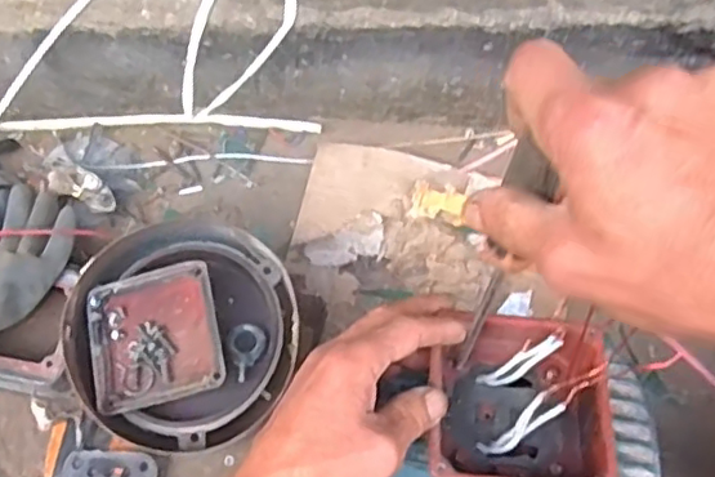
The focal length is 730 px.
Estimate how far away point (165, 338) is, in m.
0.609
